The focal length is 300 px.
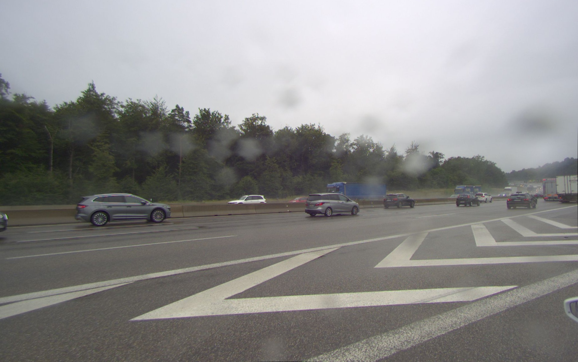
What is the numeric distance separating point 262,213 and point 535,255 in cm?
2041

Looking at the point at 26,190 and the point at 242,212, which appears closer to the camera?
the point at 242,212

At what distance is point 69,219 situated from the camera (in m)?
14.3

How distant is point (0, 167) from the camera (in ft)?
218

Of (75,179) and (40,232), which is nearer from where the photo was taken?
(40,232)

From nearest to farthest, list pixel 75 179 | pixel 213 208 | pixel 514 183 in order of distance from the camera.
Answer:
pixel 213 208 → pixel 514 183 → pixel 75 179

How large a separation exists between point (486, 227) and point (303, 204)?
11.0 meters

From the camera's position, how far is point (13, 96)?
226 ft

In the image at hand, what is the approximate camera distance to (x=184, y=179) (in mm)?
69691

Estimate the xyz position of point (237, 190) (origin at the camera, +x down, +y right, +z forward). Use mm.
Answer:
(1791, -14059, 77273)

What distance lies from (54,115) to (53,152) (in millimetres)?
9540

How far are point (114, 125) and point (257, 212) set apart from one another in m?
66.6

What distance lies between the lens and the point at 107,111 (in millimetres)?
72369

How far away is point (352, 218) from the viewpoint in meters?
16.4

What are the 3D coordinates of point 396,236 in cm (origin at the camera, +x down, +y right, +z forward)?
(161, 330, 924)

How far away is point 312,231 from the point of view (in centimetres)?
1045

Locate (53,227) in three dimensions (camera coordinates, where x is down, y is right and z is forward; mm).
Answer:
(1899, -10502, 13106)

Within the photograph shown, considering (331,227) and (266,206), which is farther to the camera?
(266,206)

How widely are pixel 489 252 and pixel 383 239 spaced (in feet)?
8.24

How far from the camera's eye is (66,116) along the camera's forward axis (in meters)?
74.2

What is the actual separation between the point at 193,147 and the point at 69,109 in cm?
2789

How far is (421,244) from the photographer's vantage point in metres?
7.90

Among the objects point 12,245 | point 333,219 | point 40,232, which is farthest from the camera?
point 333,219
